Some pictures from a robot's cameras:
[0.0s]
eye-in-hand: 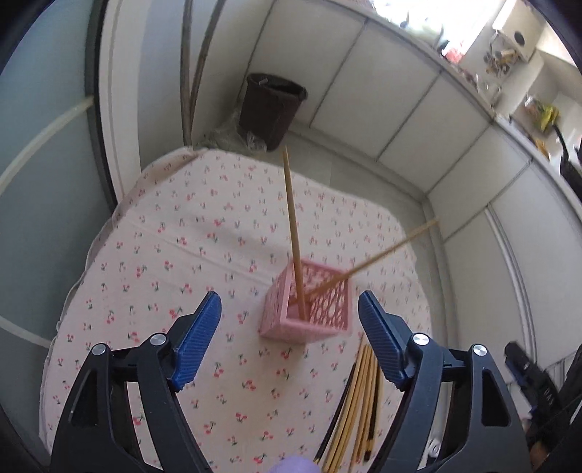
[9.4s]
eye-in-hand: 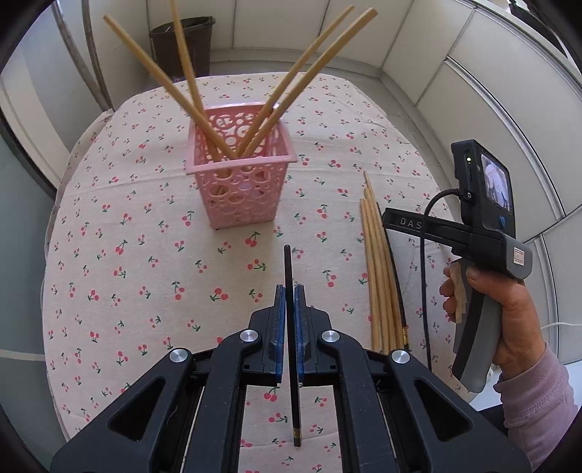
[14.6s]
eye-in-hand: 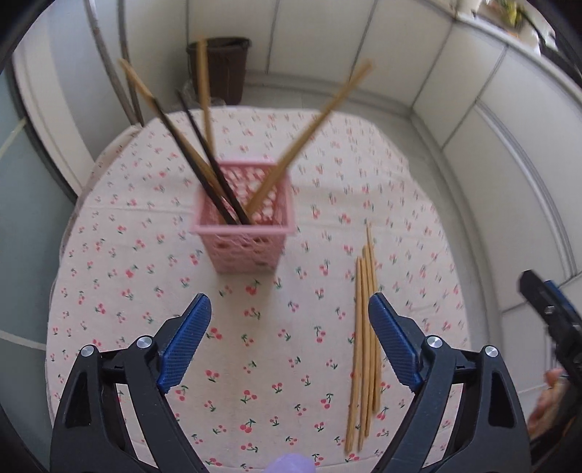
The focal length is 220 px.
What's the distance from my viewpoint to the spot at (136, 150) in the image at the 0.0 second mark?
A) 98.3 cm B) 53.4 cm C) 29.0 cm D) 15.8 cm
C) 29.0 cm
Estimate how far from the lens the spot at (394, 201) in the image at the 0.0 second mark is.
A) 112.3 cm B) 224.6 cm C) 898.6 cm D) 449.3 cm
A) 112.3 cm
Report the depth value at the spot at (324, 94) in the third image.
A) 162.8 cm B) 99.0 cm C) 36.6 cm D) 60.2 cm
B) 99.0 cm
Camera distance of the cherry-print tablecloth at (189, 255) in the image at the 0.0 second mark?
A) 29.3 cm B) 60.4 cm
A) 29.3 cm
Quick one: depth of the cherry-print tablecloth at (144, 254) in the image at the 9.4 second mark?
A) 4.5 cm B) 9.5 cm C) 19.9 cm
C) 19.9 cm
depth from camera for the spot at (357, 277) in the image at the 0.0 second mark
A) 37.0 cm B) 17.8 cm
A) 37.0 cm
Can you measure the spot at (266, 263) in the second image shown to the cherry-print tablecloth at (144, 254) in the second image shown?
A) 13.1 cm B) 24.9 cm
A) 13.1 cm
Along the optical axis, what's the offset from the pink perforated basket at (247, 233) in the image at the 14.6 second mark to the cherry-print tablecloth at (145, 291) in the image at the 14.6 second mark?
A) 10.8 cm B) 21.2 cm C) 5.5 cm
C) 5.5 cm
